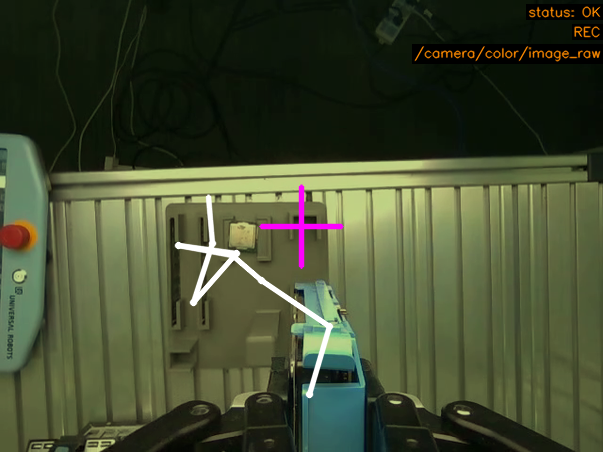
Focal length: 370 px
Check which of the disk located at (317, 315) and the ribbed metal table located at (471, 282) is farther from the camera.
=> The ribbed metal table.
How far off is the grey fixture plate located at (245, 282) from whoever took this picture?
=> 19.1 inches.
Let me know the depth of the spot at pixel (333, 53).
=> 52.0 inches.
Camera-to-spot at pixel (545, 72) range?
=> 53.0 inches.
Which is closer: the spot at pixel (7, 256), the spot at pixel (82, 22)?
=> The spot at pixel (7, 256).
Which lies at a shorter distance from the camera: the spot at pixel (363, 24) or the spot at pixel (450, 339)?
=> The spot at pixel (450, 339).
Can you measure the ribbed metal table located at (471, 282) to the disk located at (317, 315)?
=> 15.9 inches.
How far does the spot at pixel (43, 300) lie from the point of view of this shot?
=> 18.2 inches.
